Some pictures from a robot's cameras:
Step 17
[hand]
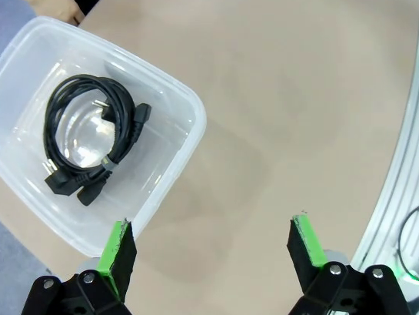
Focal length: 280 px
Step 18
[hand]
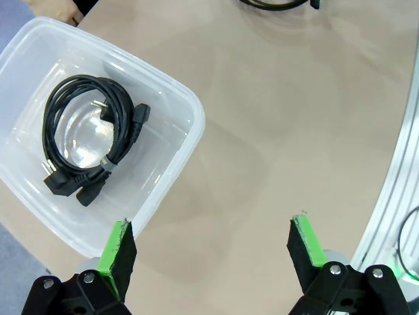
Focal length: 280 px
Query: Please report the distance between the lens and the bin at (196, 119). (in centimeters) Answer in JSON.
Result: {"result_cm": 28.5}
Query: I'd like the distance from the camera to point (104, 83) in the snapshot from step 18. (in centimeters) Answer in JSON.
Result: {"result_cm": 34.4}
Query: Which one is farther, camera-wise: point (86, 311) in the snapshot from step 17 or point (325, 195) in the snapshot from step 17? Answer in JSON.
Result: {"result": "point (325, 195) in the snapshot from step 17"}
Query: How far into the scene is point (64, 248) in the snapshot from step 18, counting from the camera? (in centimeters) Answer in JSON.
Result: {"result_cm": 37.5}
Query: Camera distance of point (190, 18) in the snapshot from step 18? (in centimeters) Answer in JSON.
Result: {"result_cm": 43.8}
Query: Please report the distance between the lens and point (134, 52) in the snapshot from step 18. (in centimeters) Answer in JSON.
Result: {"result_cm": 43.1}
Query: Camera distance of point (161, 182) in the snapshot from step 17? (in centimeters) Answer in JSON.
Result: {"result_cm": 27.6}
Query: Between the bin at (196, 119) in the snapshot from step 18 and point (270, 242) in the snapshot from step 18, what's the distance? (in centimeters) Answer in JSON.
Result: {"result_cm": 19.9}
